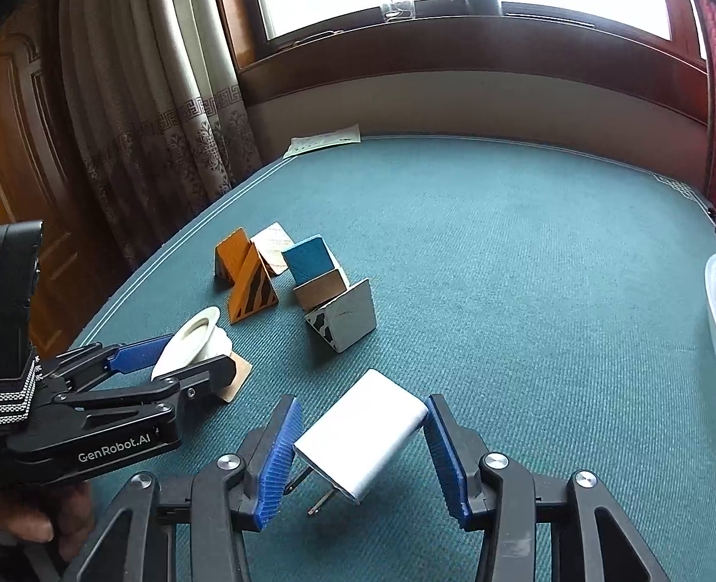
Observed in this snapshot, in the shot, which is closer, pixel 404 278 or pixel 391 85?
pixel 404 278

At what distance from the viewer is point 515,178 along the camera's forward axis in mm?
325

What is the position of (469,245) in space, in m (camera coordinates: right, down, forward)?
(0.090, -0.038, 0.243)

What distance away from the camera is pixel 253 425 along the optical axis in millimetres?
160

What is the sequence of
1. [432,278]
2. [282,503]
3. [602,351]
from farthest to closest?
1. [432,278]
2. [602,351]
3. [282,503]

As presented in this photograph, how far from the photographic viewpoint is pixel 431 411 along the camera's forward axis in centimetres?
10.2

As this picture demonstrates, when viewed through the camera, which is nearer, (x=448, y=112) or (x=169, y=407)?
(x=169, y=407)

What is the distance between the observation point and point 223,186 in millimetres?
738

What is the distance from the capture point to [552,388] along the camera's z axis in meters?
0.14

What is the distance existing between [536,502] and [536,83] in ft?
1.97

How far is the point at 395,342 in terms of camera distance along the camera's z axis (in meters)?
0.18

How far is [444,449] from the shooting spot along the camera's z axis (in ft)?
0.27

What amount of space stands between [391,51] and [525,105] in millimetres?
270

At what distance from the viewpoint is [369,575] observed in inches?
3.60

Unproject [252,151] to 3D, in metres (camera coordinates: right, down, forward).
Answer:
(-0.280, -0.379, 0.752)

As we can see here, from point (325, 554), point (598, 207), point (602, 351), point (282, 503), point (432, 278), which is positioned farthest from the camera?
point (598, 207)

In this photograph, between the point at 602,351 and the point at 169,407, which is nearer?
the point at 169,407

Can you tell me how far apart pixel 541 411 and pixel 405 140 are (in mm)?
487

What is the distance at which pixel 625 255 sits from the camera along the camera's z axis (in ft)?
0.65

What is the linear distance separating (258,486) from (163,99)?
3.017 feet

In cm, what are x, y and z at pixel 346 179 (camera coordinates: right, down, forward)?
(-1.5, -14.9, 39.9)

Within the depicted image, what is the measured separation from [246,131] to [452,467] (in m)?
0.86

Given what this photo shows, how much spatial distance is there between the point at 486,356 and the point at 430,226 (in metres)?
0.14
